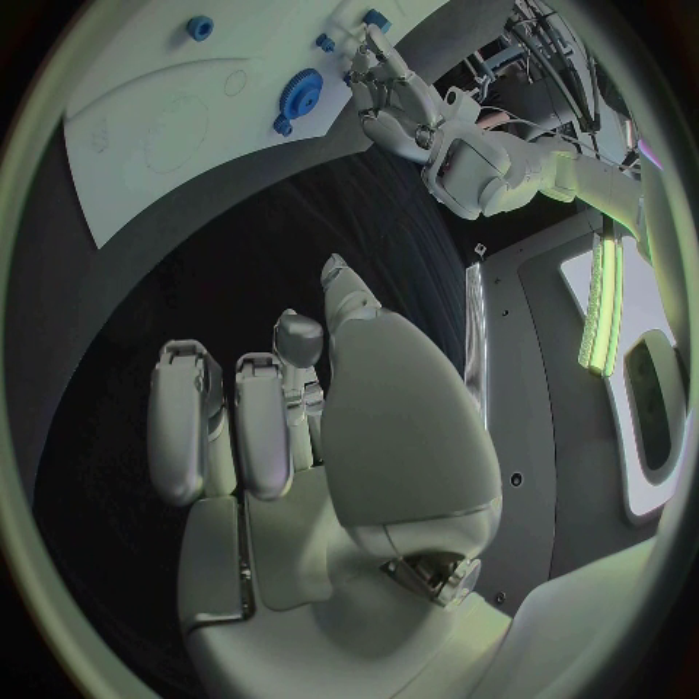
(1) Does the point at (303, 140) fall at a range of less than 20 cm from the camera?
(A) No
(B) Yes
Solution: A
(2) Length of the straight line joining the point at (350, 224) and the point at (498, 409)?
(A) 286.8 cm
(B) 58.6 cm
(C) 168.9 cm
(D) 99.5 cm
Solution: C
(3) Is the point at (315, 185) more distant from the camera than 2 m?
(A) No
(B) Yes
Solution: A
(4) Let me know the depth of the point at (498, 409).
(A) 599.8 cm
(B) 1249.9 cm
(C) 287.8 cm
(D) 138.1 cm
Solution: D
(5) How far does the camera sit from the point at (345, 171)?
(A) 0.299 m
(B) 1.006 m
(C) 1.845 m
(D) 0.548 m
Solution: B
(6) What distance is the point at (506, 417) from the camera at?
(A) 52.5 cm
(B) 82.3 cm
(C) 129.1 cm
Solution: C
